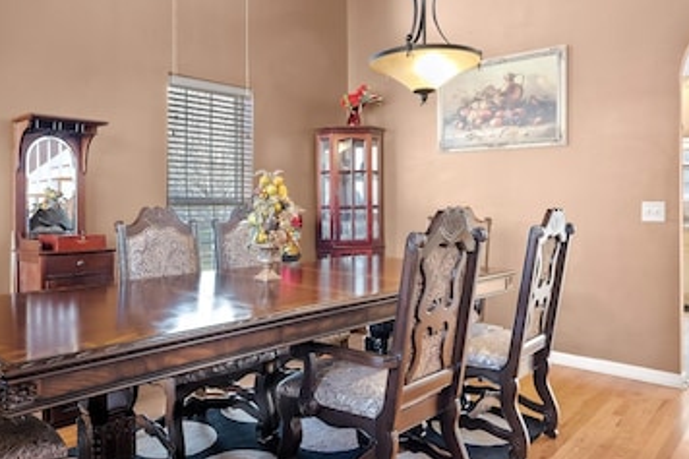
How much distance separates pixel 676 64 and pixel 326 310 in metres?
3.16

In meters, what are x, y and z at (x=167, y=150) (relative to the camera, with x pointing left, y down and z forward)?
(1.29, -0.58, 4.10)

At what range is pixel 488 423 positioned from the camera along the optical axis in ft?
9.53

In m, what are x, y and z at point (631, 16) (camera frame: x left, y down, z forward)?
(-1.96, -1.47, 4.10)

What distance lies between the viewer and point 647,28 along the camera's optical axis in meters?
4.04

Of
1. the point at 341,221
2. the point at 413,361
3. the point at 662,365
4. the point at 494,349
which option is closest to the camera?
the point at 413,361

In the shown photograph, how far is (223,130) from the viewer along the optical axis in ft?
14.9

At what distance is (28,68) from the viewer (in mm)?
3278

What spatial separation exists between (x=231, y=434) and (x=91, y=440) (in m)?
1.08

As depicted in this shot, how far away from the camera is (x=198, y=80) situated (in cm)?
425

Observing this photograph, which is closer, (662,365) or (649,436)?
(649,436)

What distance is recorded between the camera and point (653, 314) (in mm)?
4083

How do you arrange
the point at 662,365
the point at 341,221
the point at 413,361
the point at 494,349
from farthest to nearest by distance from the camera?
the point at 341,221, the point at 662,365, the point at 494,349, the point at 413,361

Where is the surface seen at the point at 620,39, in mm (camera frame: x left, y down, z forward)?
(-1897, -1323, 4141)

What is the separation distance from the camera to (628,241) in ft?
13.7

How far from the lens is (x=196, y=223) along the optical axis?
4406 millimetres

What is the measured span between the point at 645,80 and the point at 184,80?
10.5 feet

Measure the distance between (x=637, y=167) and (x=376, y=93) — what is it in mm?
2269

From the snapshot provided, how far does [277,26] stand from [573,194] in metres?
2.75

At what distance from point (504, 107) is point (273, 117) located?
6.16 ft

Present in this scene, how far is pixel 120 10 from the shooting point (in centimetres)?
374

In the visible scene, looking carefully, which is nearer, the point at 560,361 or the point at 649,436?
the point at 649,436

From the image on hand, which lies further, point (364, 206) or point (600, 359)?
point (364, 206)
